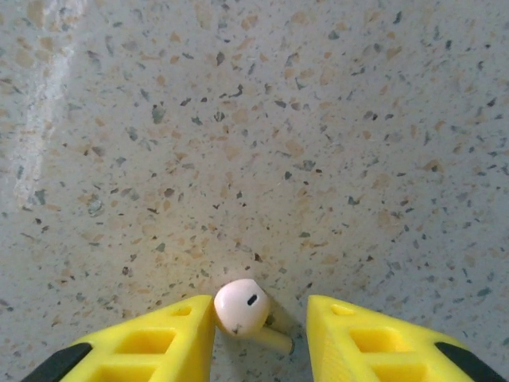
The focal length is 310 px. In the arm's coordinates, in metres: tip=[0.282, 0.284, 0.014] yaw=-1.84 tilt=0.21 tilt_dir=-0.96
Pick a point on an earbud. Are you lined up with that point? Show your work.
Earbud: pixel (241, 302)
Spot straight below the gripper: (260, 309)
Gap right in the picture ≈ -0.006 m
Gap up in the picture ≈ 0.007 m
Picture right, in the arm's axes = (cos(yaw), sin(yaw)) = (cos(-1.84), sin(-1.84)) = (-0.266, -0.964)
Picture up, in the arm's axes = (-sin(yaw), cos(yaw)) = (0.964, -0.266)
Move = gap right · picture right + gap up · picture up = -0.006 · (-0.266, -0.964) + 0.007 · (0.964, -0.266) = (0.008, 0.004) m
New position = tip + move = (0.282, 0.284) + (0.008, 0.004) = (0.290, 0.288) m
Distance to move = √(0.008² + 0.004²) = 0.009 m
Lined up (within 0.02 m)? 0.009 < 0.02, so yes
